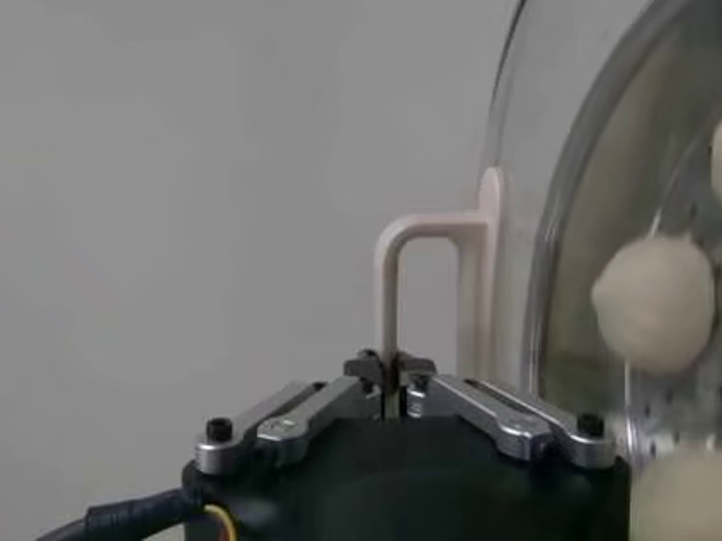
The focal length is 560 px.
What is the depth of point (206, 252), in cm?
55.8
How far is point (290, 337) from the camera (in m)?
0.579
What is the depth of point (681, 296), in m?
0.290
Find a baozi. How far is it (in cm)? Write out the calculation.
Position in the image: (654, 293)
Edge pixels: (653, 237), (653, 373)
Apparent size = 373 − 237 = 136 px
Real size ≈ 7.6 cm
Distance = focal length × real size ÷ apparent size = 560 × 7.6 ÷ 136 = 31.3 cm
